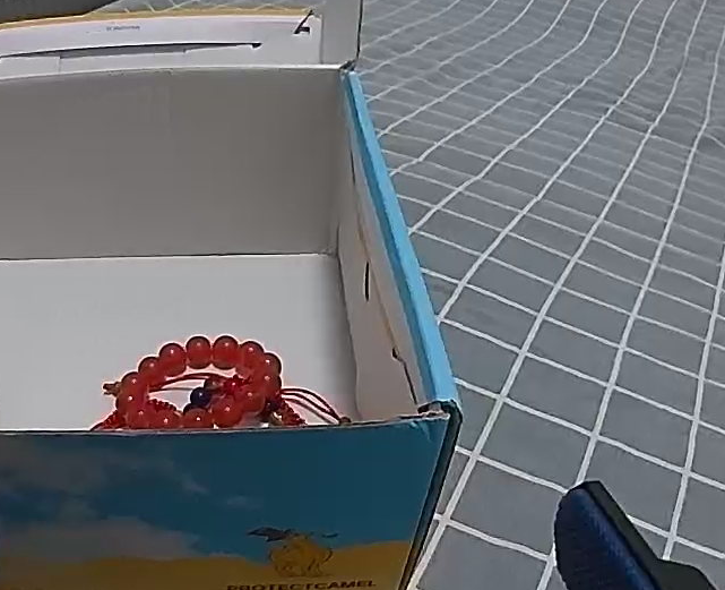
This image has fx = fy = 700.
Estimate depth: the spot at <371, 523>. -> 210 millimetres
Which would the camera see as farther away: the spot at <129, 92> or the spot at <406, 379>? -> the spot at <129, 92>
Along the viewing direction, how far away is the spot at <109, 546>? -> 204 millimetres
